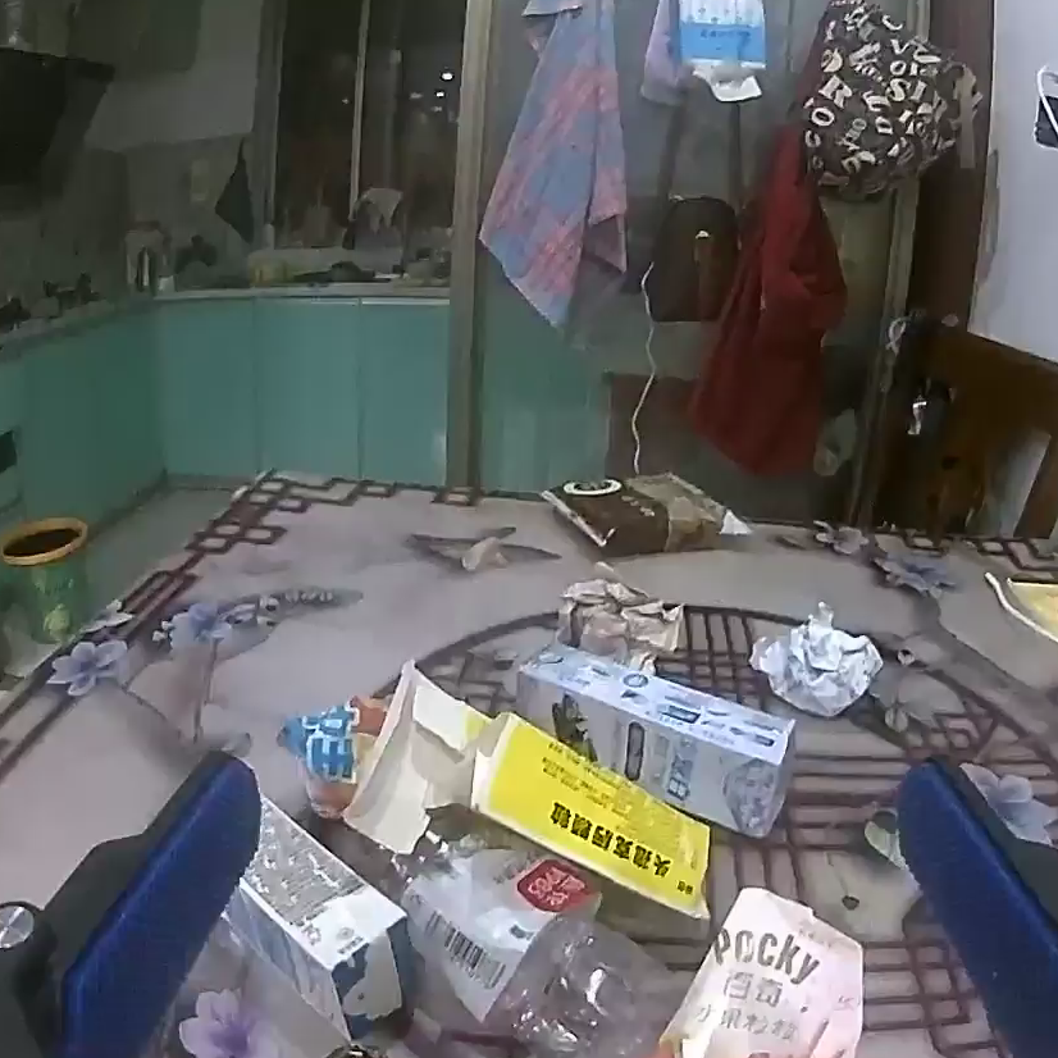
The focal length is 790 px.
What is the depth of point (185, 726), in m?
0.41
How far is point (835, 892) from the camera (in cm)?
33.1
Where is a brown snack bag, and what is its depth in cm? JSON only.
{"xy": [643, 515], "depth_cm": 66.7}
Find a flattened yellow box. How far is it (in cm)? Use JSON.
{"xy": [592, 810], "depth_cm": 28.0}
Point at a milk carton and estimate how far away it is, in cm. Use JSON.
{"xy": [323, 912], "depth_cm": 24.2}
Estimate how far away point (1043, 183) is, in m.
0.82
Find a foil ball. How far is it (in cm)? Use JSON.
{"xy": [816, 662], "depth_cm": 45.0}
